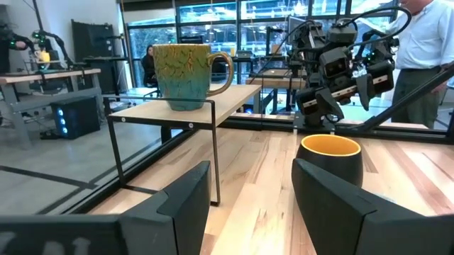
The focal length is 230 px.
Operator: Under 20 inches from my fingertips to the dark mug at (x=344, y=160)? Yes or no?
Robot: Yes
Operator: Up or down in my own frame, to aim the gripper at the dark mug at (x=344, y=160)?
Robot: Down
